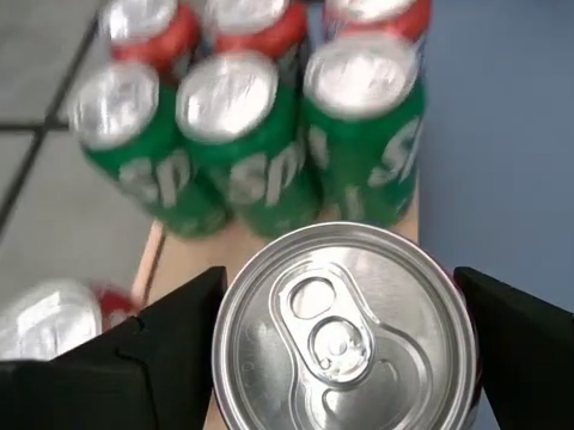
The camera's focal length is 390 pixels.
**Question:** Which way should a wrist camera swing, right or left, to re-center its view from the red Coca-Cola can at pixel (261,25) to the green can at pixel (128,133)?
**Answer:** left

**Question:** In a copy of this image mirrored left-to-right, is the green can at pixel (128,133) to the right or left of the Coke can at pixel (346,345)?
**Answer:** right

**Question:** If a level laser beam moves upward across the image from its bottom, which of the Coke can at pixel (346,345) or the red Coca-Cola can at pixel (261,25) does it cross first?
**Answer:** the Coke can

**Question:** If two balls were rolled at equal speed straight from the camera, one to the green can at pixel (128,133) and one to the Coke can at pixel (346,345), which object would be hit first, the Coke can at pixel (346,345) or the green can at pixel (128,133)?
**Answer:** the Coke can

